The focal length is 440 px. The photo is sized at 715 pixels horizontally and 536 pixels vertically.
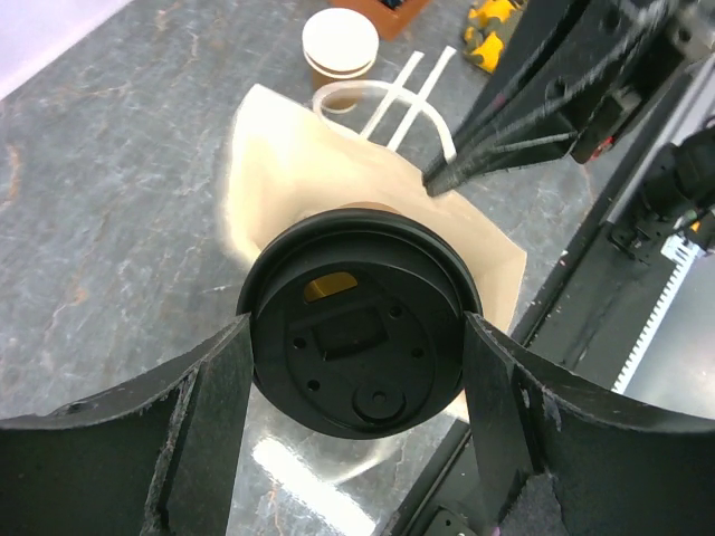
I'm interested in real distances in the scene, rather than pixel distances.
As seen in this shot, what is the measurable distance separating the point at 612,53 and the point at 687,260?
0.569 meters

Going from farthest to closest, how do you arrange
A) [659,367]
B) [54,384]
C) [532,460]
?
1. [659,367]
2. [54,384]
3. [532,460]

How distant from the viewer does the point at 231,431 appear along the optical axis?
4.64 inches

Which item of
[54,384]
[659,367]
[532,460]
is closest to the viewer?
[532,460]

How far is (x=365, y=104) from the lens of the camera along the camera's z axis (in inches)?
24.36

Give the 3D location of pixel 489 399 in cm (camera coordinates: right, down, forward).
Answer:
(3.3, 3.4, 11.4)

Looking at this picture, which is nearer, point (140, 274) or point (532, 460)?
point (532, 460)

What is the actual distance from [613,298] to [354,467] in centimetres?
39.7

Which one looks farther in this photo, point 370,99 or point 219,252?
point 370,99

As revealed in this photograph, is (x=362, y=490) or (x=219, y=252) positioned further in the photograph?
(x=219, y=252)

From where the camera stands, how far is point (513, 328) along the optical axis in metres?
0.555

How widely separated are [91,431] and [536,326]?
565 millimetres

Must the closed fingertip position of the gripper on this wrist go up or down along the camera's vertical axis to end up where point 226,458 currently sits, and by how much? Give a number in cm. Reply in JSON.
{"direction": "down", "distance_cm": 3.1}

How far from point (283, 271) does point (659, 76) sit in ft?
0.597

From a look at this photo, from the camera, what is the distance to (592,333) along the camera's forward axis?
56.0 centimetres

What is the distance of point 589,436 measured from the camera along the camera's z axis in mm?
65

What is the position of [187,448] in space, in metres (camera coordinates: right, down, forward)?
(-0.036, 0.036, 0.089)

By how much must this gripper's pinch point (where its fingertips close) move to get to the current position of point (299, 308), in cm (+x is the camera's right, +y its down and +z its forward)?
(-1.9, -0.6, -0.7)

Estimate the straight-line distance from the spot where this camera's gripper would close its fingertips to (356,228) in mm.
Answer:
33

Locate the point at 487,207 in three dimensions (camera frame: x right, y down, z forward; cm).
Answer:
(16.8, -8.5, 59.5)

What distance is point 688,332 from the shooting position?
576 mm

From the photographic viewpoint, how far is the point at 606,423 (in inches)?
2.47

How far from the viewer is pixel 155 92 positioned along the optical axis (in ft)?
1.933

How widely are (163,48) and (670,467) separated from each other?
724 millimetres

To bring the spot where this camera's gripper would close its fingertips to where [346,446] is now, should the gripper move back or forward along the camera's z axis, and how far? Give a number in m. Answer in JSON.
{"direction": "forward", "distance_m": 0.344}

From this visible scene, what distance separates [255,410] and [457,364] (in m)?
0.397

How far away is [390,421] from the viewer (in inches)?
6.34
